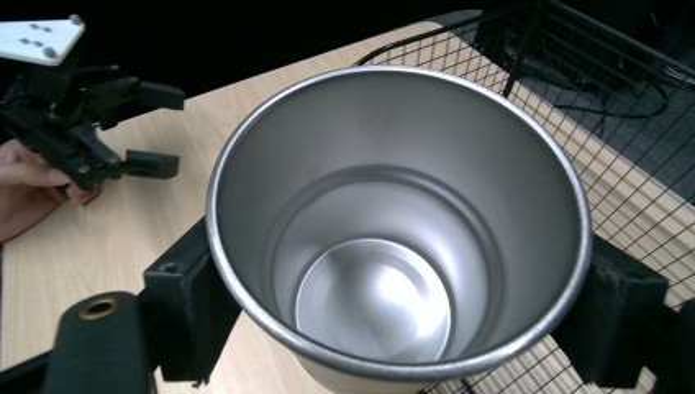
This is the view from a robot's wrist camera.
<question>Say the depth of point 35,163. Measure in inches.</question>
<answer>Roughly 11.6 inches.</answer>
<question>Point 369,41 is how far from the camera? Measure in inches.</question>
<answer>It's about 20.9 inches away.</answer>
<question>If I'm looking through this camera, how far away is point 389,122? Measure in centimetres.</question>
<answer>9.6 centimetres or so.</answer>
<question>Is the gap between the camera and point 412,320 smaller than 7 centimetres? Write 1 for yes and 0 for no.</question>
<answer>0</answer>
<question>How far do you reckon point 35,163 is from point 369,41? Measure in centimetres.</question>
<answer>It's about 42.9 centimetres.</answer>
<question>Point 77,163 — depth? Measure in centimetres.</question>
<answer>The camera is 27.1 centimetres from point 77,163.</answer>
